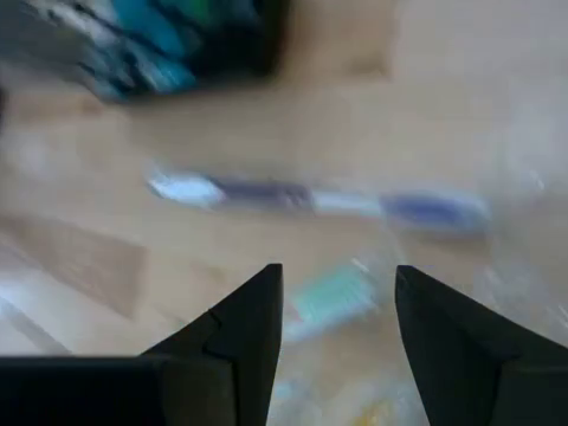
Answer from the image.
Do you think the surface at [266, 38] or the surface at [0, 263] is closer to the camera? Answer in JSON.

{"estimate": "surface at [266, 38]"}

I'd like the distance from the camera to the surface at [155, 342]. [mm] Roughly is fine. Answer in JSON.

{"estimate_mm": 219}

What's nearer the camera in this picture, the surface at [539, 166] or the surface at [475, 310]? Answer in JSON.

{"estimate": "surface at [475, 310]"}

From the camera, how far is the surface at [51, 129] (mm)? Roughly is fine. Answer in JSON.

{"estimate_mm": 367}

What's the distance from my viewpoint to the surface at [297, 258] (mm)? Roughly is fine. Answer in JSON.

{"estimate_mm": 160}

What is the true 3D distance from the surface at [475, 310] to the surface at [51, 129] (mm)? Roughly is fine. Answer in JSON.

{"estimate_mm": 400}

